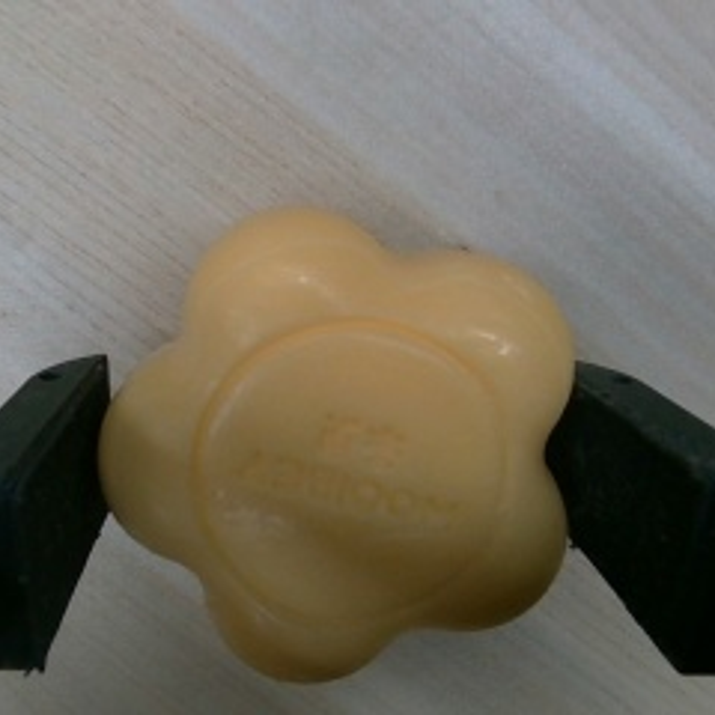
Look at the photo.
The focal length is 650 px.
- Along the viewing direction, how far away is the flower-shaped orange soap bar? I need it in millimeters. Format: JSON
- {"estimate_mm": 68}
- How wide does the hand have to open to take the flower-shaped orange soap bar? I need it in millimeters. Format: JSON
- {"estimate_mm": 51}
